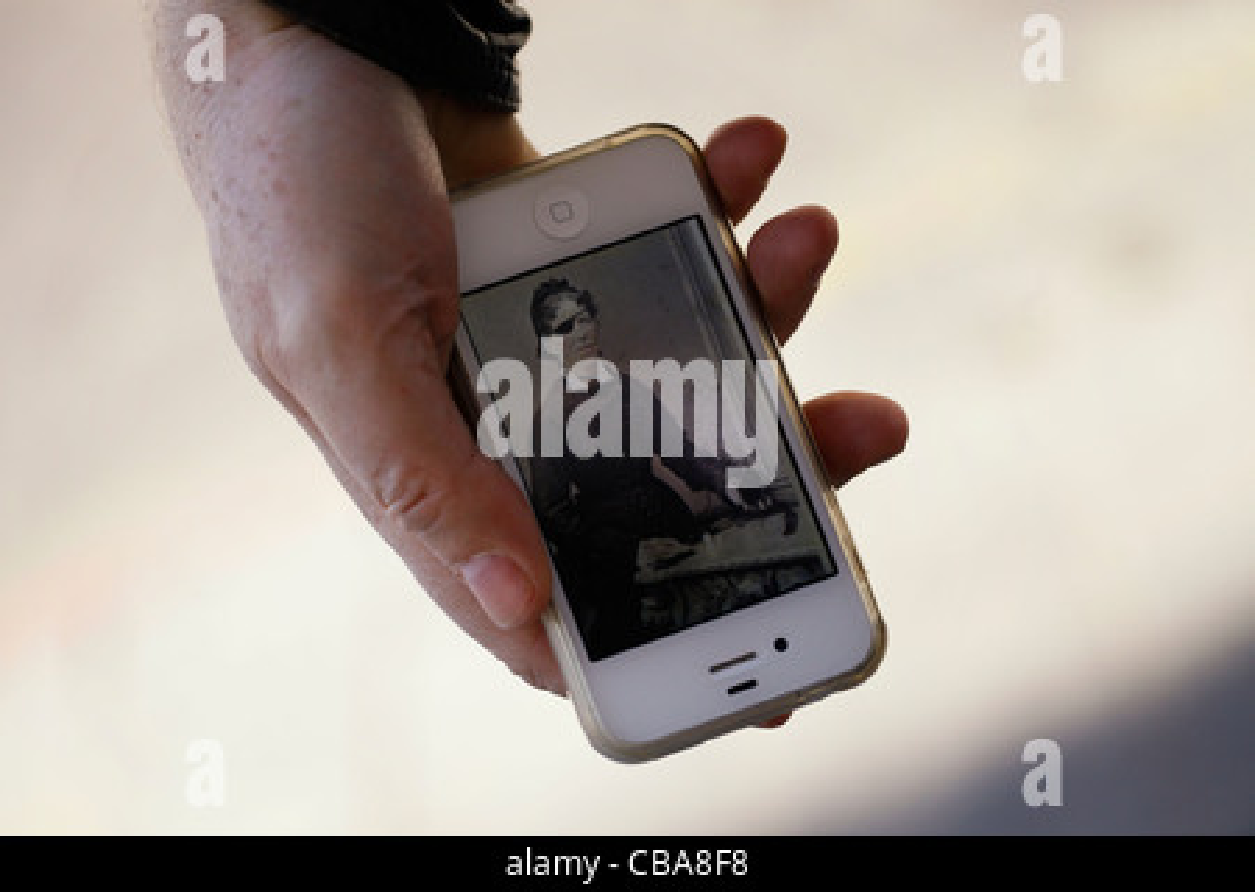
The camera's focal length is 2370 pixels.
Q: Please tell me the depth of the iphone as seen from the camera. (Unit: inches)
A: 17.1
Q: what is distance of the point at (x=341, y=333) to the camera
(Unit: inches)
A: 15.8
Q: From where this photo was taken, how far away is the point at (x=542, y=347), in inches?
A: 17.1
